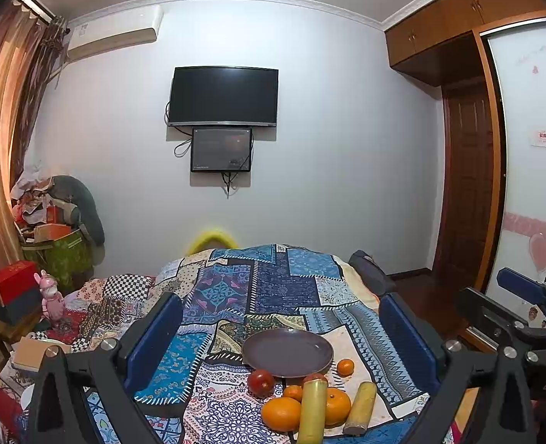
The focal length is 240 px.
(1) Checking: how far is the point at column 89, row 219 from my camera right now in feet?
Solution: 4.2
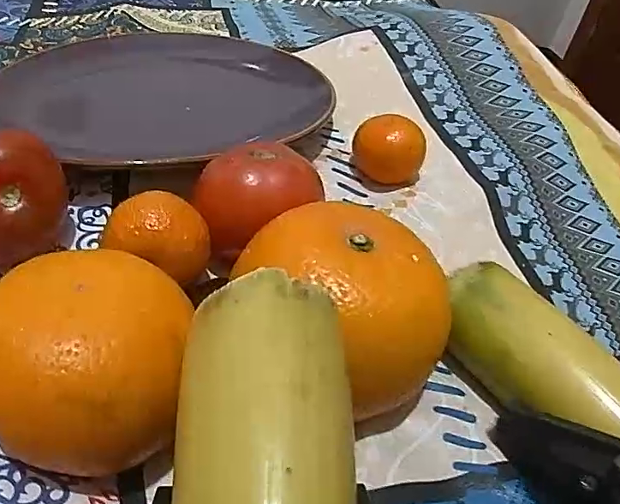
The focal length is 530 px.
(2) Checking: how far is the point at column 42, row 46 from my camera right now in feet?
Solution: 1.1
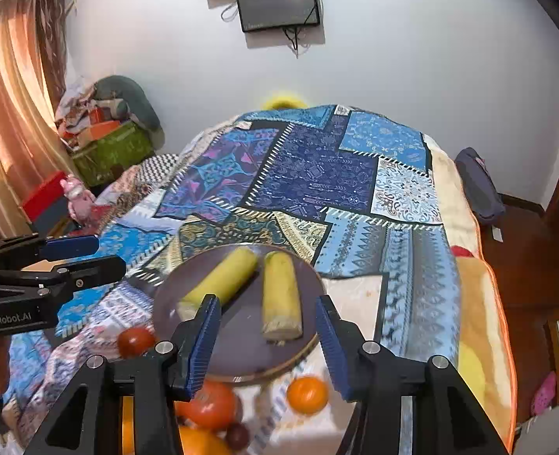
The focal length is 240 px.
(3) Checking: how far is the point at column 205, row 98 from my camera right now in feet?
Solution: 4.2
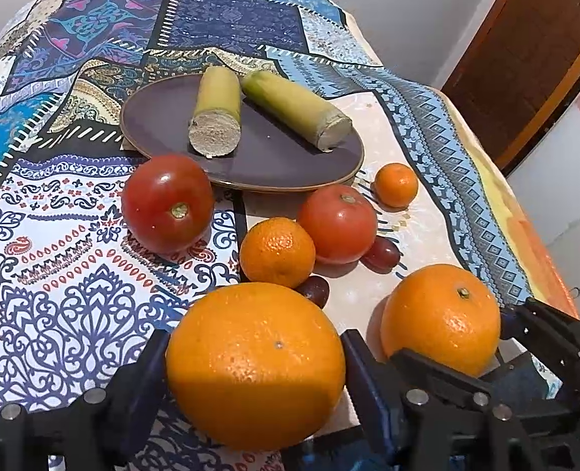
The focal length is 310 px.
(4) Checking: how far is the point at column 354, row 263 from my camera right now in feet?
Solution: 0.6
